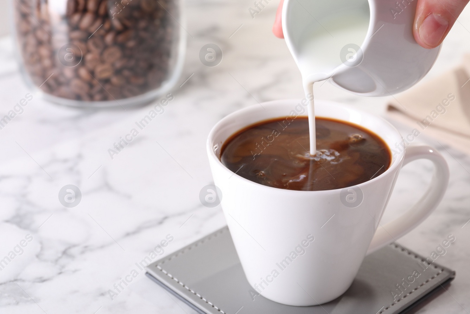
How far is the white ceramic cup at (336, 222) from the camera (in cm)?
50.6
